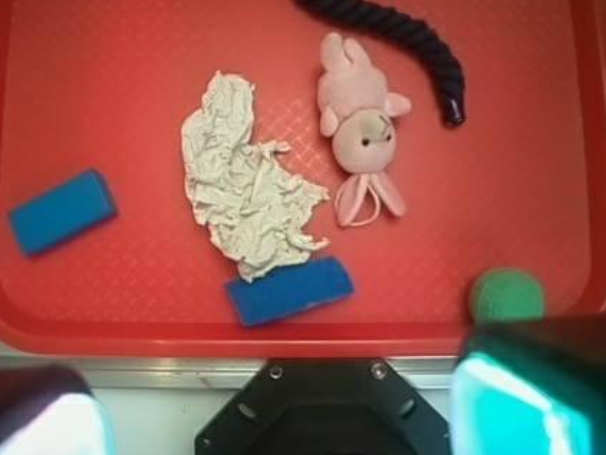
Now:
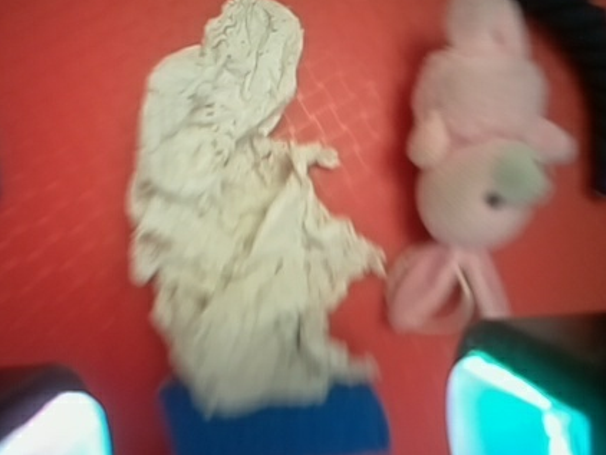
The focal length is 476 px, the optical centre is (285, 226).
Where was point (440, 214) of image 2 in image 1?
[345, 158]
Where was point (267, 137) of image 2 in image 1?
[248, 144]
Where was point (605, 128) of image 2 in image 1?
[441, 86]
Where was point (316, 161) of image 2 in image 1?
[275, 149]
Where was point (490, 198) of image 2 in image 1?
[364, 142]
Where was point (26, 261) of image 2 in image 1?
[141, 240]
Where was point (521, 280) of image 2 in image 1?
[414, 185]
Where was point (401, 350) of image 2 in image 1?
[350, 240]
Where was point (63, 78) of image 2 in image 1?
[137, 144]
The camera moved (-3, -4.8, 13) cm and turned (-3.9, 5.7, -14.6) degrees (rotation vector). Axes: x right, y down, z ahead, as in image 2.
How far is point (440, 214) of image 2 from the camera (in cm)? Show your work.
Same point in image 1: (345, 158)
Lens distortion: small
With the camera's turn undone = (345, 158) rotated by (3.9, -5.7, 14.6) degrees = (318, 137)
Shift in x = 318 − 440 = -122 px
Pixels from centre = 318 − 285 = 33 px
Depth = (focal length × move right − pixels from centre × move ahead) ÷ shift = (476 × (-3) − 33 × 13) ÷ (-122) = (-1428 − 429) ÷ (-122) = -1857 ÷ (-122) = 15.2 cm
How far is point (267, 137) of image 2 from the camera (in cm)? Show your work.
Same point in image 1: (248, 144)
Lens distortion: small
With the camera's turn undone = (248, 144) rotated by (3.9, -5.7, 14.6) degrees = (226, 96)
Shift in x = 226 − 267 = -41 px
Pixels from centre = 226 − 285 = -59 px
Depth = (focal length × move right − pixels from centre × move ahead) ÷ shift = (476 × (-3) − (-59) × 13) ÷ (-41) = (-1428 − (-767)) ÷ (-41) = -661 ÷ (-41) = 16.1 cm
